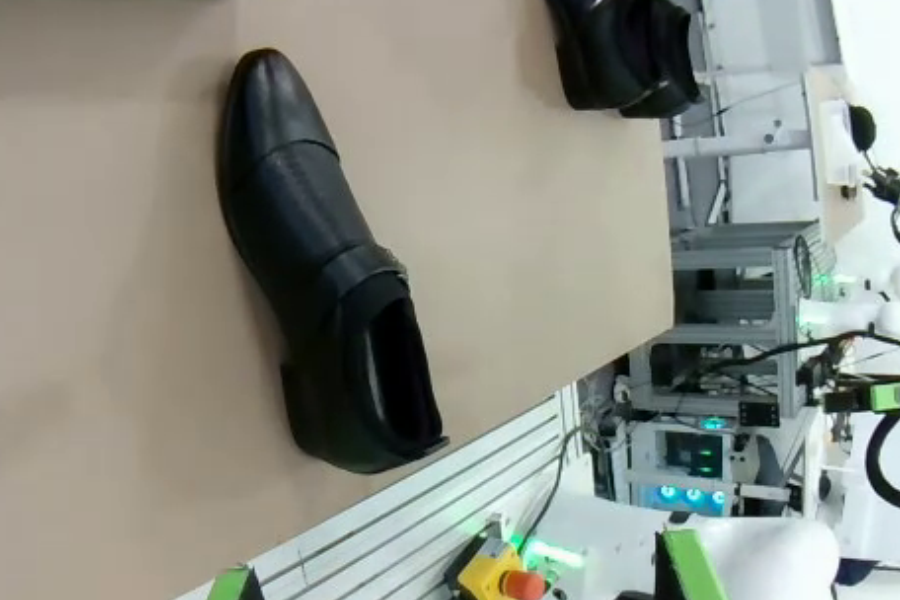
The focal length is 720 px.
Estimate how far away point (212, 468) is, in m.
0.424
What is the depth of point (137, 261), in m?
0.377
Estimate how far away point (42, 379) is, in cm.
33.5
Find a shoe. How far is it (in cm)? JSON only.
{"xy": [326, 275], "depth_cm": 39.7}
